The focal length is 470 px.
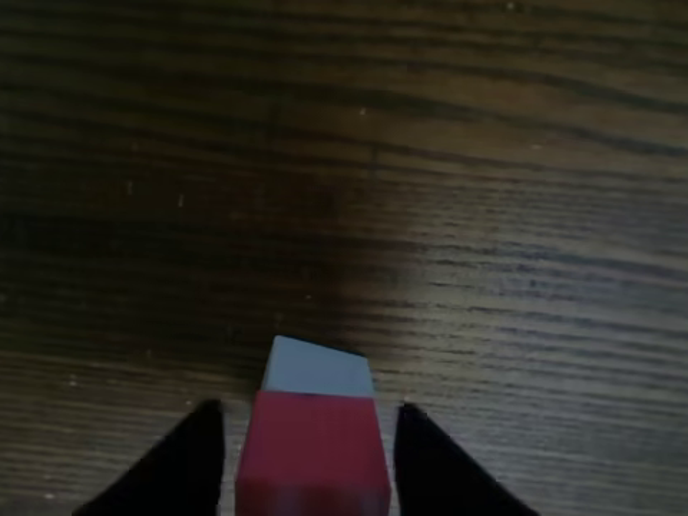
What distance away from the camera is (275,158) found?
0.363ft

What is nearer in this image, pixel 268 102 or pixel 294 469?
pixel 294 469

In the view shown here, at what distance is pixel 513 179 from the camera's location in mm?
116

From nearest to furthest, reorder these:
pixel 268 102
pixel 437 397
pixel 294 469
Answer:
1. pixel 294 469
2. pixel 268 102
3. pixel 437 397

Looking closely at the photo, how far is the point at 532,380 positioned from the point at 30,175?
0.141 meters

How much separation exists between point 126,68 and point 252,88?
2.9cm

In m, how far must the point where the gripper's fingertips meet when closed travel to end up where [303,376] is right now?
0.015

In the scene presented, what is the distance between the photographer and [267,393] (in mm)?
93

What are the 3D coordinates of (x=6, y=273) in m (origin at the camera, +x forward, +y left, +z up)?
(0.113, 0.088, -0.004)

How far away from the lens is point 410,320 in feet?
0.407

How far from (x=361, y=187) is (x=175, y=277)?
5.3 centimetres

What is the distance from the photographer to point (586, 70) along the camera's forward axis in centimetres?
11.1

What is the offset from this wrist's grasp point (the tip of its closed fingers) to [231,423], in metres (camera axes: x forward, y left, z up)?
(0.033, 0.023, -0.011)

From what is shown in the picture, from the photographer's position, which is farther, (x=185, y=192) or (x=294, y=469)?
(x=185, y=192)

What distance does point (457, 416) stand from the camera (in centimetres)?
13.3

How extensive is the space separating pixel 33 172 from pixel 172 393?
0.068 m

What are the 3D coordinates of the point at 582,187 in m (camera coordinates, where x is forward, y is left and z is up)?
(0.118, -0.057, 0.017)

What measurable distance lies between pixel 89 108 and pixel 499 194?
0.329 feet

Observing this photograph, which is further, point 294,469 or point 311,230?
point 311,230

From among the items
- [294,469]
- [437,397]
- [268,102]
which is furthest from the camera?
[437,397]

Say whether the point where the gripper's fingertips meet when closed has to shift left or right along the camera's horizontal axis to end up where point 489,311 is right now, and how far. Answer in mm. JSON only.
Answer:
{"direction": "right", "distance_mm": 46}

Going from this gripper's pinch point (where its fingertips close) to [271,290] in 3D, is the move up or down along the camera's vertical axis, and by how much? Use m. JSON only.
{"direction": "up", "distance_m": 0.028}

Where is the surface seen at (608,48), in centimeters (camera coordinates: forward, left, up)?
(11.0, -5.9, 4.7)

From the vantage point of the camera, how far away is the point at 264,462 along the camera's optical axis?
0.077 metres

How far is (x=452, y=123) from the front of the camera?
0.366ft

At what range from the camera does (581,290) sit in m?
0.125

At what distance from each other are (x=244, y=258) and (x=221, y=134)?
0.031m
